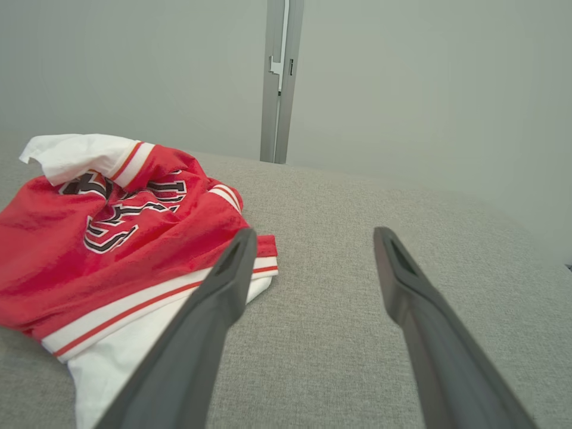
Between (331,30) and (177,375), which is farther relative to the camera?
(331,30)

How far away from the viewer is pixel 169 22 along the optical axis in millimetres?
635

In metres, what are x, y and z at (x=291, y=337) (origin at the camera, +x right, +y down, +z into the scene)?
(0.004, 0.092, 0.219)

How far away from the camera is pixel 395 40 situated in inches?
23.93

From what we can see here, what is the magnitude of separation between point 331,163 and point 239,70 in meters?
0.31

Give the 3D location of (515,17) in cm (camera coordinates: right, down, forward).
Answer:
(47.7, -41.2, 56.1)

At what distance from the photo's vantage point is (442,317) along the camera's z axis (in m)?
0.07

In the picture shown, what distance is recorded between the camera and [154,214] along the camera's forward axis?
0.795 feet

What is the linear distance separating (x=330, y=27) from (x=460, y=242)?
520 mm

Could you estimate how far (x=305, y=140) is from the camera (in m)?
0.74

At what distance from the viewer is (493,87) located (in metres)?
0.63

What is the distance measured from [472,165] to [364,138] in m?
0.30

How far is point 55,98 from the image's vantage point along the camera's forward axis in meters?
0.74

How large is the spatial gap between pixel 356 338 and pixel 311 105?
1.941ft

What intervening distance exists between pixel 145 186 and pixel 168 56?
52.5 cm

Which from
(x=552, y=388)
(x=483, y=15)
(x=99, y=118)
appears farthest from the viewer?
(x=99, y=118)

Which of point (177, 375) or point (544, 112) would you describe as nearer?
point (177, 375)

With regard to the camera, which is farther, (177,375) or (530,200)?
(530,200)

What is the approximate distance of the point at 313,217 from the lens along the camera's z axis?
34.8cm

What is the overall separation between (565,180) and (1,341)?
1.09 m

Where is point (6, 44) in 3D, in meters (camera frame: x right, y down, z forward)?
(-0.660, -0.402, 0.685)

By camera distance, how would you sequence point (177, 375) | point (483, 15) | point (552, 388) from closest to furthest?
point (177, 375), point (552, 388), point (483, 15)

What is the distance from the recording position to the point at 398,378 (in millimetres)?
204
